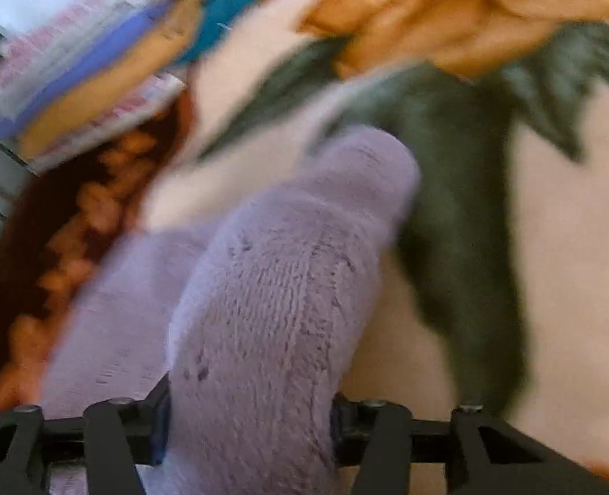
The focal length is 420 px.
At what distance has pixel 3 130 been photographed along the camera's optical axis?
2.253 ft

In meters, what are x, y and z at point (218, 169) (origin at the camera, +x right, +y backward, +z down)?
(-0.080, -0.399, -0.074)

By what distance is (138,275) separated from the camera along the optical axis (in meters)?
0.26

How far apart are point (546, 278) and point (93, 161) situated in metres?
0.67

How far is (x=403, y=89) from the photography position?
1.057 ft

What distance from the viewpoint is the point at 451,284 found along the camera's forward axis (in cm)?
20.5

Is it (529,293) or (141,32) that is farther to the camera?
(141,32)

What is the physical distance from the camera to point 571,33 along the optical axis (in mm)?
253

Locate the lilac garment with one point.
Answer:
(285, 278)

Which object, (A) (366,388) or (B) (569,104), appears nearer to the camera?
(A) (366,388)

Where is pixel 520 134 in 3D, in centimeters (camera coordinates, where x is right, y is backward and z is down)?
(13.0, -22.9, -6.8)

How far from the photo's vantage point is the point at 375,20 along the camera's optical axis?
459mm

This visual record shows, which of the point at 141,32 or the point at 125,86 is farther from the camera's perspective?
the point at 125,86

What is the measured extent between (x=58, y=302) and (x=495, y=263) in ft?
1.50

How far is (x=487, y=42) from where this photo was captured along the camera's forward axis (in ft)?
1.02

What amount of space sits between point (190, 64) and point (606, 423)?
67.2 cm

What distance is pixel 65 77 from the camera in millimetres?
617

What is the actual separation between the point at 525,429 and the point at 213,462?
0.13 meters
